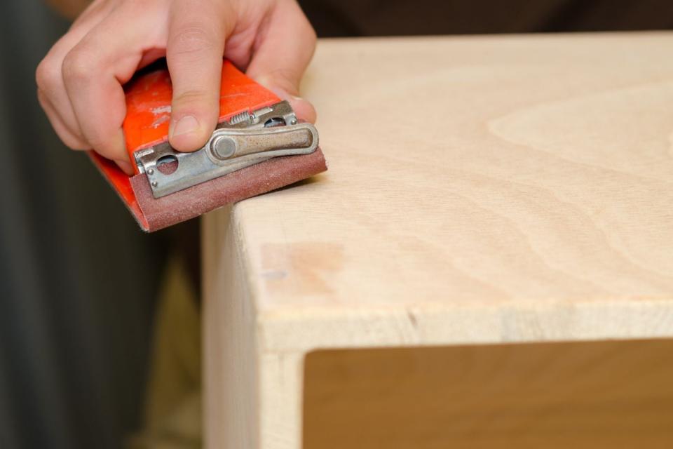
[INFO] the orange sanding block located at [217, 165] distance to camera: 48.0 cm
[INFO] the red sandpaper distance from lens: 47.5 cm
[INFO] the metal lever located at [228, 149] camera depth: 47.5 cm
